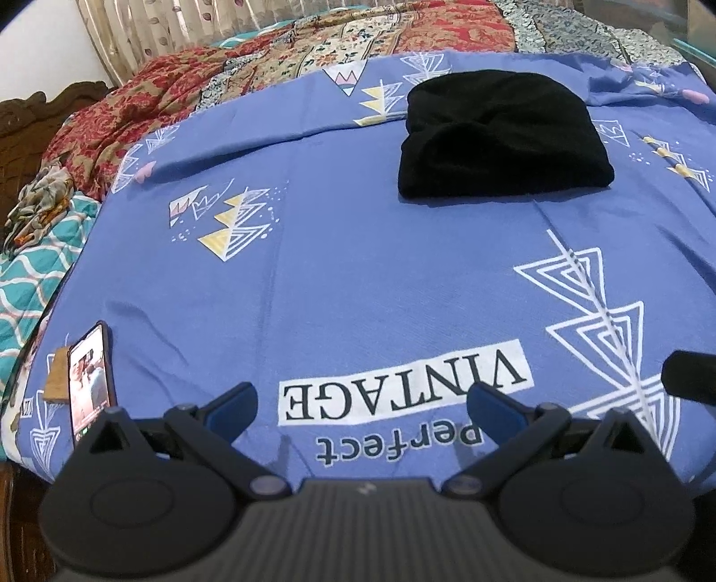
which is nearer, the spot at (244, 351) or the spot at (386, 388)
spot at (386, 388)
which is nearer, the spot at (289, 129) or the spot at (225, 374)
spot at (225, 374)
which is nearer, the spot at (286, 353) or the spot at (95, 328)
spot at (286, 353)
So how far is the spot at (289, 129) from the spot at (244, 351) in centimetres?
40.0
